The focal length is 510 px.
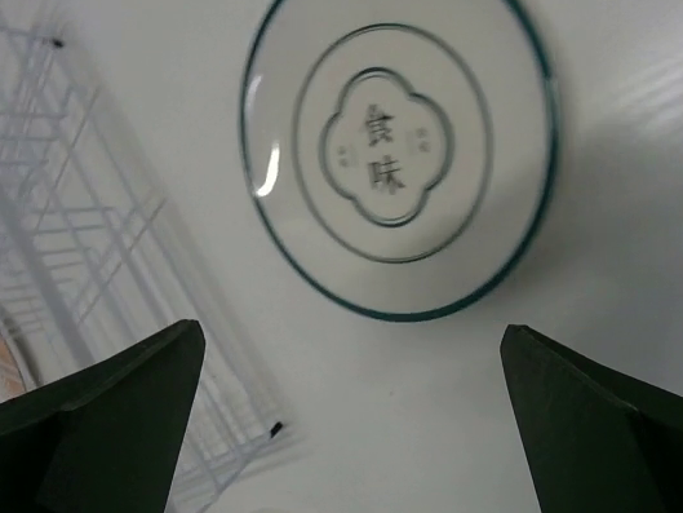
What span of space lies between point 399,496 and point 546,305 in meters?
0.165

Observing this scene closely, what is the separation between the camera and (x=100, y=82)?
16.02 inches

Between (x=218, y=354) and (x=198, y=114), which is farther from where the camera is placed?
(x=218, y=354)

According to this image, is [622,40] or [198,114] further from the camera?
[198,114]

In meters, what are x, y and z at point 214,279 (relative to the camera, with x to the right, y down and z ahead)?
(-0.093, 0.017, 0.376)

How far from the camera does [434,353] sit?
27.0cm

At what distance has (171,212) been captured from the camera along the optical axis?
0.390 meters

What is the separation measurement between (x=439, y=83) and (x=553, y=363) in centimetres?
16.0

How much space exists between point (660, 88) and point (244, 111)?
0.732ft

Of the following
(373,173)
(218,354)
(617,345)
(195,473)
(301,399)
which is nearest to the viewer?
(617,345)

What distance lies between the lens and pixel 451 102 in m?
0.232

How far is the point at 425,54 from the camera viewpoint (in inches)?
9.22

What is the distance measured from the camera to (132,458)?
0.347ft

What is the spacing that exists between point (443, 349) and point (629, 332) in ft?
0.298

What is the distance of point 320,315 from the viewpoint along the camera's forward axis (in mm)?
317

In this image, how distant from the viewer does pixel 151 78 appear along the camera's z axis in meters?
0.365

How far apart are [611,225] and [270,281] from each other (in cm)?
21.0

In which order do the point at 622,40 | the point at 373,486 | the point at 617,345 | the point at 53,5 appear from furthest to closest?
1. the point at 53,5
2. the point at 373,486
3. the point at 617,345
4. the point at 622,40

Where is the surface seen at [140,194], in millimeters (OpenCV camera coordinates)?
(-161, -49, 411)

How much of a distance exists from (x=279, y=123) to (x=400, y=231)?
0.328ft

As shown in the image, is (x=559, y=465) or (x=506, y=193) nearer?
(x=559, y=465)

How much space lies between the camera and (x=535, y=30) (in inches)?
7.97

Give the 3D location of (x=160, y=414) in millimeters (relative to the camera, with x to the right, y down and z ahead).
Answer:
(-43, 37, 120)
